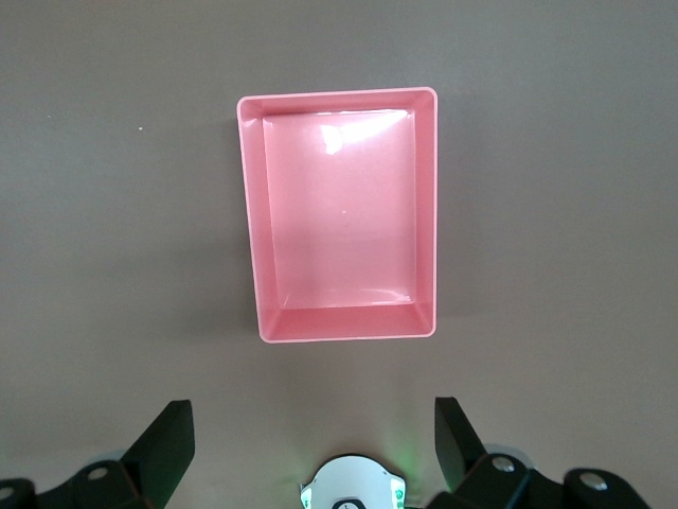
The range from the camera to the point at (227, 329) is 26.2 inches.
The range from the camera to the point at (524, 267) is 25.0 inches.
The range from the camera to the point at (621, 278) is 25.1 inches.
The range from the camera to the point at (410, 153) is 23.4 inches.
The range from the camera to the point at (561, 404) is 27.3 inches.
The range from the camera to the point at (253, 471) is 28.8 inches.
